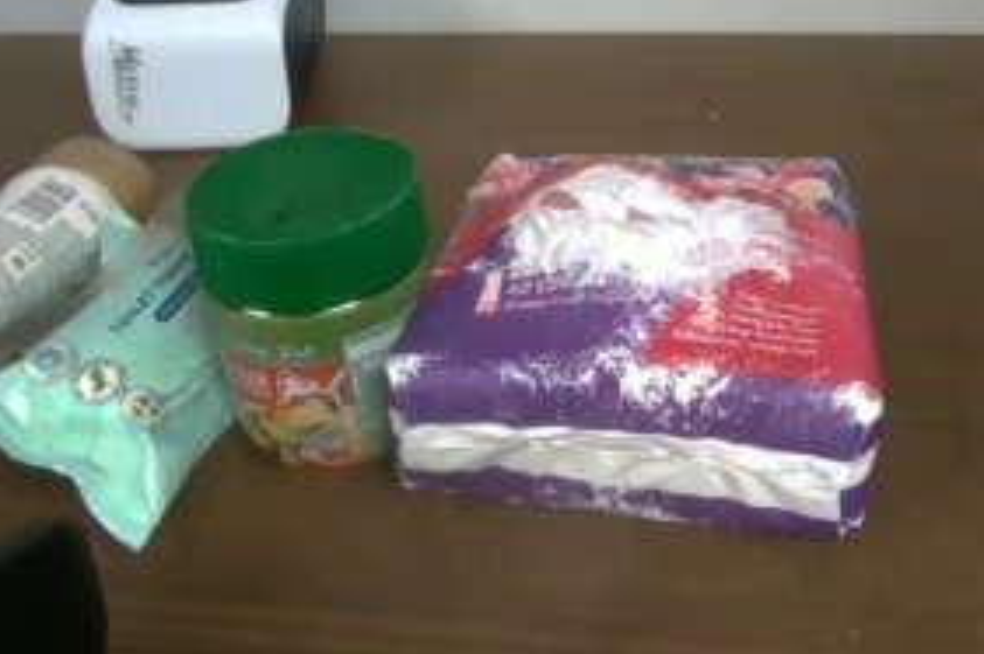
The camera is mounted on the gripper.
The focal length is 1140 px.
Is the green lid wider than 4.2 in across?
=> Nope
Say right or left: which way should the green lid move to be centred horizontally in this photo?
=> right
